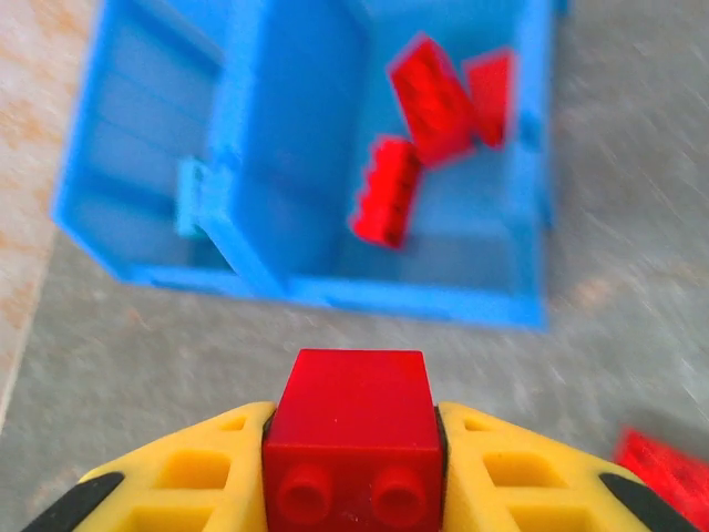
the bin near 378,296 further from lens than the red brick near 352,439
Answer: yes
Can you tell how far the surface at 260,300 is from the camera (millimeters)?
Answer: roughly 335 millimeters
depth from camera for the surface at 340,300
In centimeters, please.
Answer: roughly 23.9 centimeters
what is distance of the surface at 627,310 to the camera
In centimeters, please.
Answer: roughly 22.4 centimeters
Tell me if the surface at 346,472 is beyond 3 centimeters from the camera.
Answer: yes
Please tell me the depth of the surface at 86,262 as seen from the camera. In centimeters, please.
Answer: roughly 45.3 centimeters
